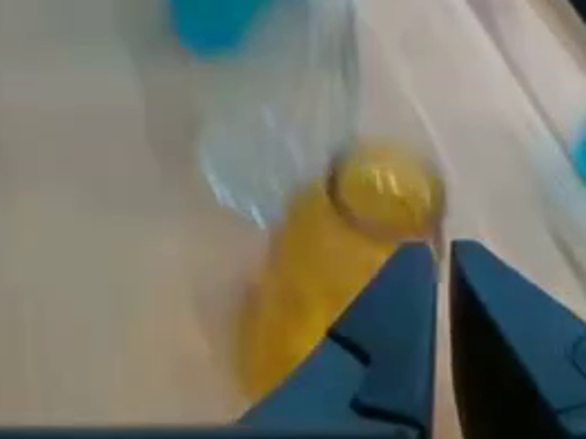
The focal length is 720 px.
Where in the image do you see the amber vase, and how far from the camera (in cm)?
(339,261), 21.3 cm

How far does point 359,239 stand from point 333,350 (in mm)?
135

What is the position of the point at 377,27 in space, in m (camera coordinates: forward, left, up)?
(0.491, -0.059, 0.133)

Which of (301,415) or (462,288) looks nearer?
(301,415)

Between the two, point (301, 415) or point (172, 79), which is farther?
point (172, 79)

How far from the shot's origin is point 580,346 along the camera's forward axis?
0.07 meters

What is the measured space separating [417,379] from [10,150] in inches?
11.73

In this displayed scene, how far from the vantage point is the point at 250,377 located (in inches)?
11.14

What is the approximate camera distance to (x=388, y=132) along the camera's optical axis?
1.429 feet

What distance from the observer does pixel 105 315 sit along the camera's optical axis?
0.29m

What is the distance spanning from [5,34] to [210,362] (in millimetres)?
197

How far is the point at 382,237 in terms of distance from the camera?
204 millimetres

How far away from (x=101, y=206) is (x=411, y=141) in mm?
196

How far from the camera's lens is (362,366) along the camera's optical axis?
0.07 meters

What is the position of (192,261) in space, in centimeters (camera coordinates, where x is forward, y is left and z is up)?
(31.2, 4.1, -1.7)

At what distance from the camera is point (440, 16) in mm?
511

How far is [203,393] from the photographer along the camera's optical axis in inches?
11.11

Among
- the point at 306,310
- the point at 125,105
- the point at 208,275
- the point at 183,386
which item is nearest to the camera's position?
the point at 306,310
